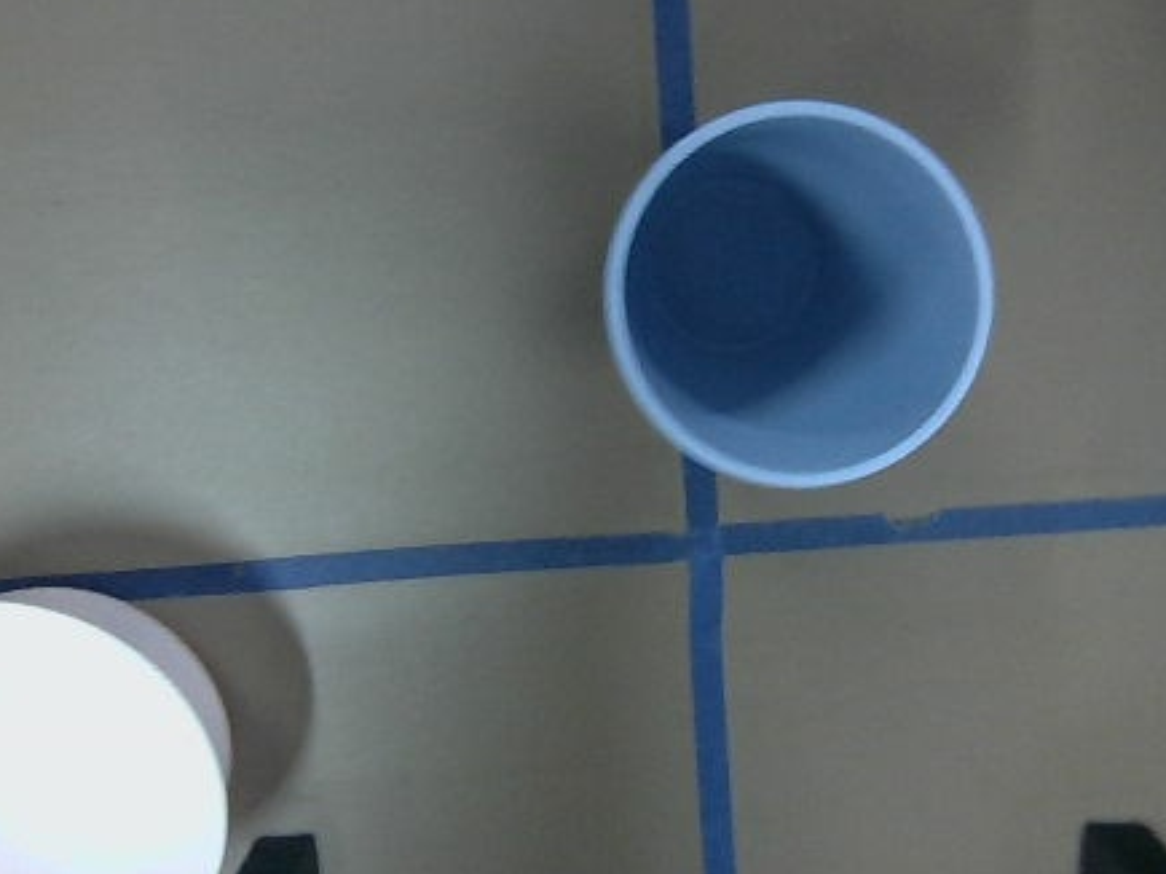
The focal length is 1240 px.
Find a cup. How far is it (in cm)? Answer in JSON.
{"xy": [797, 269], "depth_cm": 35.0}
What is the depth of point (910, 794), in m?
0.386
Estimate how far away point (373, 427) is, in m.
0.363
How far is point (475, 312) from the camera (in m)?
0.357
